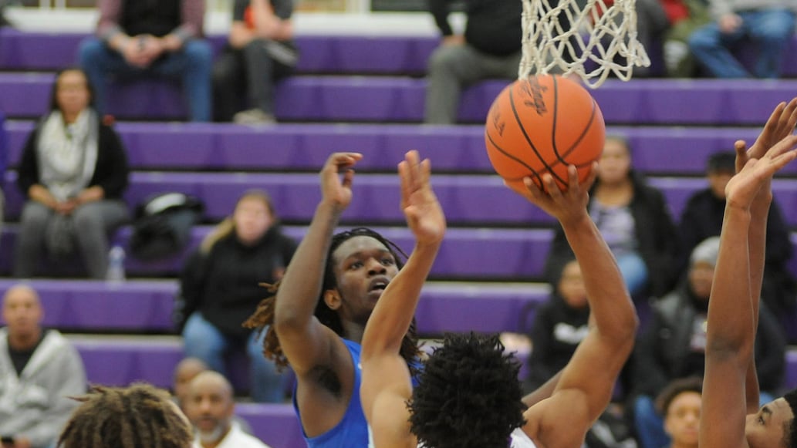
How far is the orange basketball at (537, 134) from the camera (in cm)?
729.4
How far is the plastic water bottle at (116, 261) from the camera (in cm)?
1927.4
